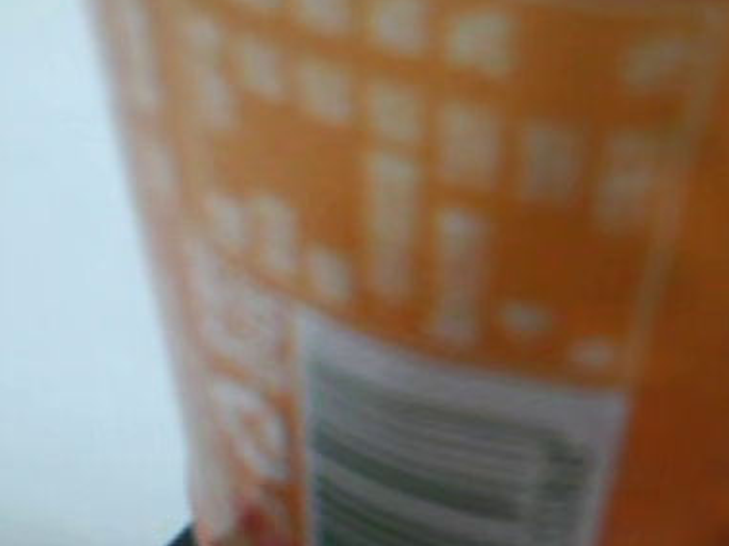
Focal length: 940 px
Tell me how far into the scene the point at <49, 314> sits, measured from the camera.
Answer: Around 226 millimeters
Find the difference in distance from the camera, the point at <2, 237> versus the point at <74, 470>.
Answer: Around 44 millimeters
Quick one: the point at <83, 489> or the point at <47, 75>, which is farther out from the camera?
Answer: The point at <47, 75>
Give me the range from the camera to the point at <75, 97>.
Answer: Around 282 millimeters
